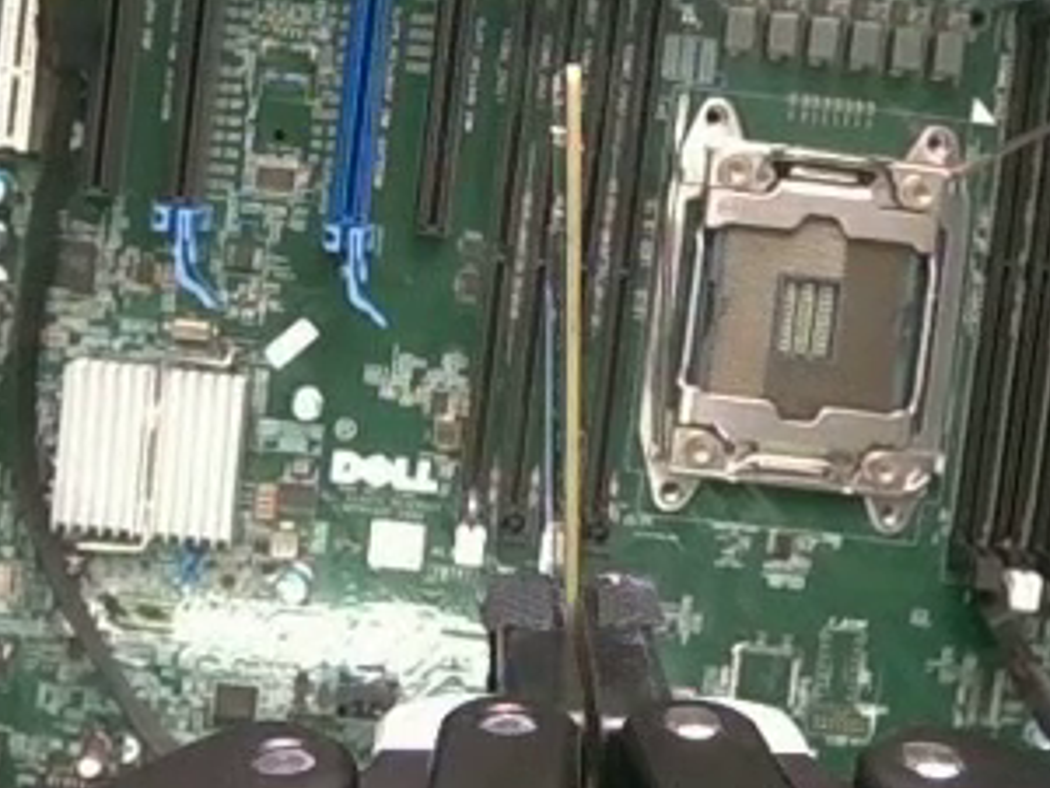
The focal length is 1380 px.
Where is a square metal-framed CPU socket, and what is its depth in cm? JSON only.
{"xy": [813, 267], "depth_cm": 34.2}
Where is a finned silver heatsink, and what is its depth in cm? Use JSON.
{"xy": [152, 429], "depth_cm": 33.6}
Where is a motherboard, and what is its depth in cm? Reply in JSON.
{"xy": [628, 155], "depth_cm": 34.0}
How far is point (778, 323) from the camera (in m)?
0.342
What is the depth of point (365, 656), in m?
0.345
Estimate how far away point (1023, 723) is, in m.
0.350
